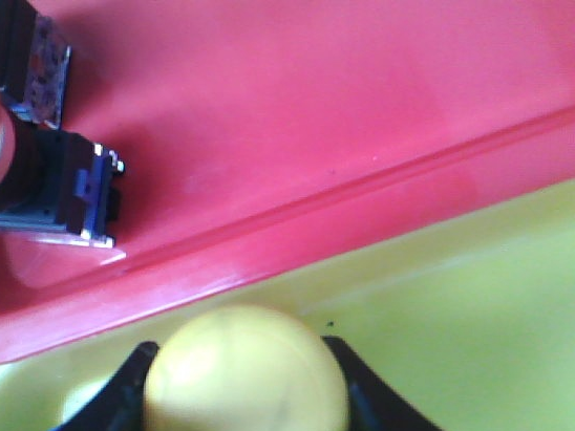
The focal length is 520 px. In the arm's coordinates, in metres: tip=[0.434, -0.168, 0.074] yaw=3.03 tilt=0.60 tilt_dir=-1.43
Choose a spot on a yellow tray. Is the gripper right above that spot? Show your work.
Yellow tray: pixel (451, 314)
Spot straight below the gripper: (250, 381)
Offset right in the image ~ 0.055 m
Offset up in the image ~ 0.017 m
Image right, in the arm's axes = (cos(yaw), sin(yaw)) = (cos(3.03), sin(3.03)) = (-0.994, 0.111)
Image up, in the arm's axes = (-sin(yaw), cos(yaw)) = (-0.111, -0.994)
Move = offset right * image right + offset up * image up = 0.055 * (-0.994, 0.111) + 0.017 * (-0.111, -0.994) = (-0.057, -0.011) m
Target = tip + move = (0.434, -0.168) + (-0.057, -0.011) = (0.377, -0.179) m
Length of the move = sqrt((-0.057)**2 + (-0.011)**2) = 0.058 m
Lined up (within 0.02 m)? 0.058 >= 0.02, so no
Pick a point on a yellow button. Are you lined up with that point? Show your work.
Yellow button: pixel (246, 414)
Spot straight below the gripper: (250, 381)
Offset right in the image ~ 0.004 m
Offset up in the image ~ -0.004 m
Image right, in the arm's axes = (cos(yaw), sin(yaw)) = (cos(3.03), sin(3.03)) = (-0.994, 0.111)
Image up, in the arm's axes = (-sin(yaw), cos(yaw)) = (-0.111, -0.994)
Move = offset right * image right + offset up * image up = 0.004 * (-0.994, 0.111) + (-0.004) * (-0.111, -0.994) = (-0.004, 0.004) m
Target = tip + move = (0.434, -0.168) + (-0.004, 0.004) = (0.430, -0.164) m
Length of the move = sqrt((-0.004)**2 + 0.004**2) = 0.006 m
Lined up (within 0.02 m)? 0.006 < 0.02, so yes
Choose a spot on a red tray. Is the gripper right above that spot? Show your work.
Red tray: pixel (323, 115)
Spot straight below the gripper: (250, 381)
Offset right in the image ~ 0.019 m
Offset up in the image ~ 0.087 m
Image right, in the arm's axes = (cos(yaw), sin(yaw)) = (cos(3.03), sin(3.03)) = (-0.994, 0.111)
Image up, in the arm's axes = (-sin(yaw), cos(yaw)) = (-0.111, -0.994)
Move = offset right * image right + offset up * image up = 0.019 * (-0.994, 0.111) + 0.087 * (-0.111, -0.994) = (-0.029, -0.084) m
Target = tip + move = (0.434, -0.168) + (-0.029, -0.084) = (0.405, -0.252) m
Length of the move = sqrt((-0.029)**2 + (-0.084)**2) = 0.089 m
Lined up (within 0.02 m)? 0.089 >= 0.02, so no
